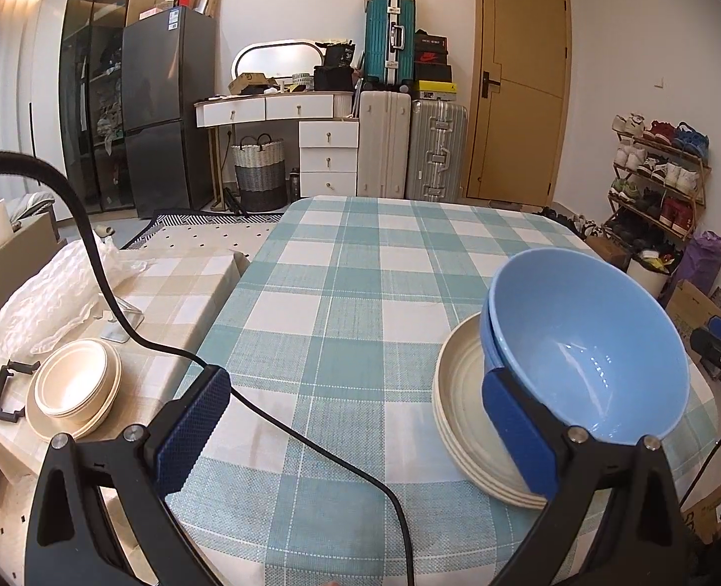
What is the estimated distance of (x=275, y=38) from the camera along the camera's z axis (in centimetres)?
204.3

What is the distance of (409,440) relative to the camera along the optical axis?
0.245 metres

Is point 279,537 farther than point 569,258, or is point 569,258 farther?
point 569,258

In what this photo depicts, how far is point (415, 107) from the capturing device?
5.994 ft

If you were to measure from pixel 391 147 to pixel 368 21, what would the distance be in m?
1.032

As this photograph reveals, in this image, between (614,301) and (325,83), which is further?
(325,83)

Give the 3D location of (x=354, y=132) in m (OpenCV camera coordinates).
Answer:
(-0.044, -1.121, 1.941)

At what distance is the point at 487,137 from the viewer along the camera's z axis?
2.680 meters

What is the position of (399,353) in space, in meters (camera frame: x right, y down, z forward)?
(0.043, 0.066, 0.332)

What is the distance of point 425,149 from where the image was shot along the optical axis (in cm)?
199.2

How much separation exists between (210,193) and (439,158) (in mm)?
2067

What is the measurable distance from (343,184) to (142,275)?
1.808m

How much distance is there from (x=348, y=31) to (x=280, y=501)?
3060 millimetres

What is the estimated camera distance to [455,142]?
194.0 centimetres

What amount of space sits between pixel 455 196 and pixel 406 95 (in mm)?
842

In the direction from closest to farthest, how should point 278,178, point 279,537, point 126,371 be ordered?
point 279,537
point 126,371
point 278,178

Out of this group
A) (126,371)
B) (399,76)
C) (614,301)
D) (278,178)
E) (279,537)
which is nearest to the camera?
(279,537)

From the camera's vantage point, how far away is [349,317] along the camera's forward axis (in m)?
0.376

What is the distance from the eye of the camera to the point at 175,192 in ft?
7.487

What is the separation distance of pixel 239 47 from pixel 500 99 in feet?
8.763

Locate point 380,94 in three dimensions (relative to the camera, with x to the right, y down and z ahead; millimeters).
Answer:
(141, -1337, 1761)

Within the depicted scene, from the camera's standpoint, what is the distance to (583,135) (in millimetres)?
2418

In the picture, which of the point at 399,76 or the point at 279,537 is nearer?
the point at 279,537
